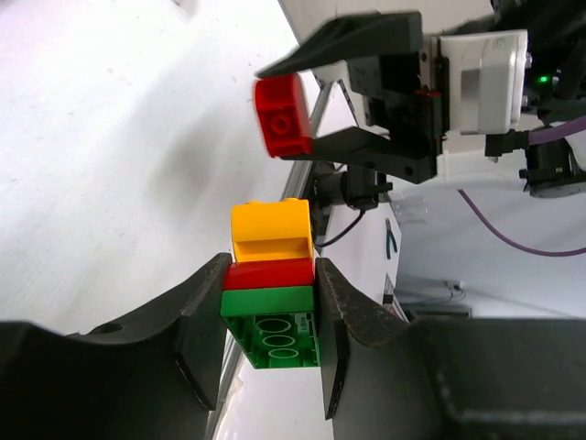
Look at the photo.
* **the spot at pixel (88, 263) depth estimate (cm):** 31.2
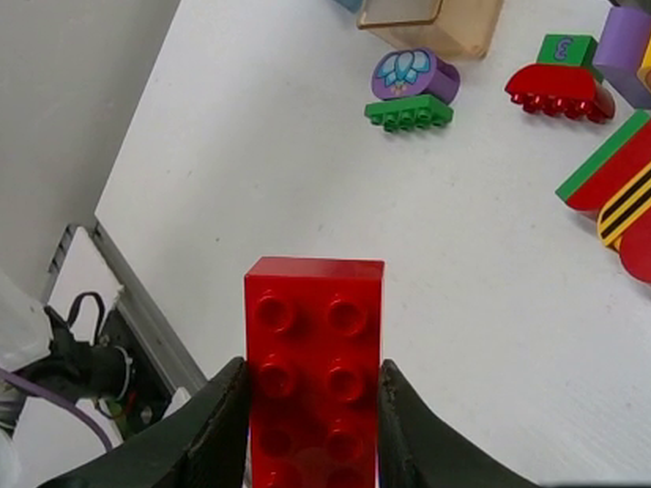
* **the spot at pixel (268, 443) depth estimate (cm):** 14.5
